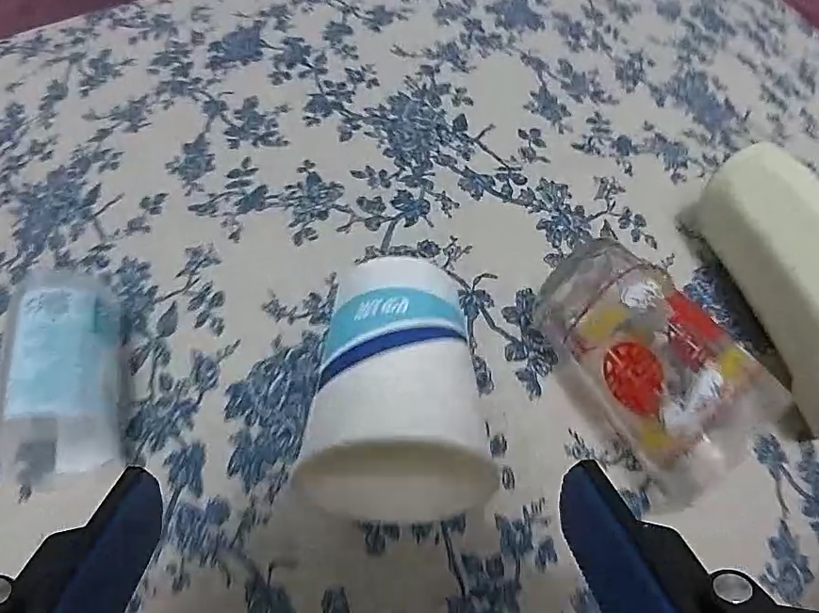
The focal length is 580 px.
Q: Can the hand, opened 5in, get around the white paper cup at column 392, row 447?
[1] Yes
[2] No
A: 1
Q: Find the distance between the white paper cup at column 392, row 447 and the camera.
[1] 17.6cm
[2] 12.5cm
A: 1
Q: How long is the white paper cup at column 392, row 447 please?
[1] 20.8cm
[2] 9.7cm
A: 2
